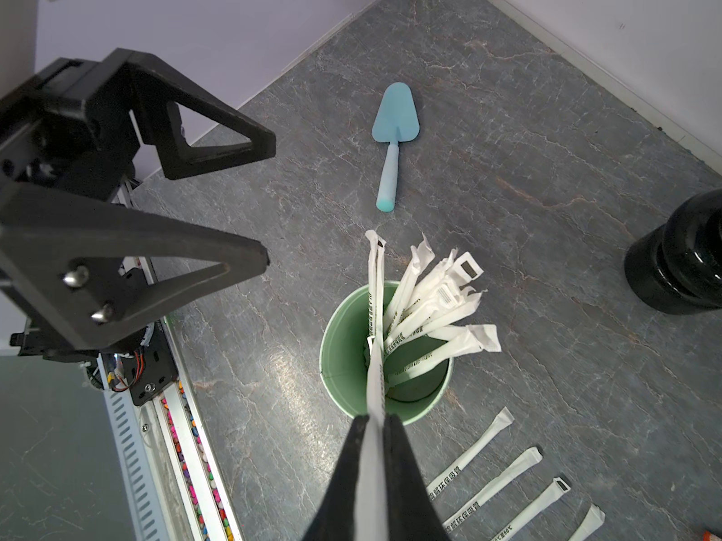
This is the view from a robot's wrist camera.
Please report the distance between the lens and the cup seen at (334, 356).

26.8cm

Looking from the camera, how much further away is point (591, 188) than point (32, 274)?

27.9cm

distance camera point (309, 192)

48.1cm

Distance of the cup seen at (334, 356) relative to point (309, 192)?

28.8cm

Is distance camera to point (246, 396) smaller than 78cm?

yes

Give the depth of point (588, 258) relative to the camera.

35.8cm

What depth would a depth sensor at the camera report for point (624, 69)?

37.8cm

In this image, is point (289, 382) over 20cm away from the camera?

yes

